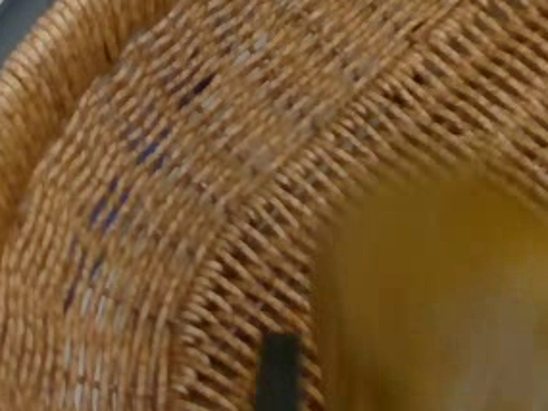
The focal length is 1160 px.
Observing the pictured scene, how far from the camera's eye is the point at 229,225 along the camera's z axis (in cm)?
32.9

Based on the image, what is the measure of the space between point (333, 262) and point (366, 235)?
12 millimetres

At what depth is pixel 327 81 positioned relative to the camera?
0.34 meters

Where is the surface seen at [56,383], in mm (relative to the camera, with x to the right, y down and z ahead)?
(-53, 43, 285)

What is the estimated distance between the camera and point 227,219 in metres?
0.33

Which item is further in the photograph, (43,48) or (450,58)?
(450,58)

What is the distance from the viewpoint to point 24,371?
276mm

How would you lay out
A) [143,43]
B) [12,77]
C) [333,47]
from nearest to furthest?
[12,77] < [143,43] < [333,47]

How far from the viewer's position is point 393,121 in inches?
13.55

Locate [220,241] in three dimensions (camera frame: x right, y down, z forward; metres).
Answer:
(-0.015, 0.010, 0.327)

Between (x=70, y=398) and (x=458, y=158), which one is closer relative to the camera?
(x=70, y=398)

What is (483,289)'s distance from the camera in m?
0.31

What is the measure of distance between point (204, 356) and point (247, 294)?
2.1 centimetres

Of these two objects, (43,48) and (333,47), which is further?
(333,47)

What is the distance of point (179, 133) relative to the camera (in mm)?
322

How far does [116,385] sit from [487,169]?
12.1cm

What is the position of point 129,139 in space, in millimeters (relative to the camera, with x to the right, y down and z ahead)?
(-39, -18, 312)

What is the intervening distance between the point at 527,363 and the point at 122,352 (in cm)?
10.4

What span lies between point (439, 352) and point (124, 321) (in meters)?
0.08

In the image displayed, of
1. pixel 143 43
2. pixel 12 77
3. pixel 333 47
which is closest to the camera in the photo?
pixel 12 77

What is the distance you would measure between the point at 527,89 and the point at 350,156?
0.187ft

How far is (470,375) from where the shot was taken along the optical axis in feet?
0.97

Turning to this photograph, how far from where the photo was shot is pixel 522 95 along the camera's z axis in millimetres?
344
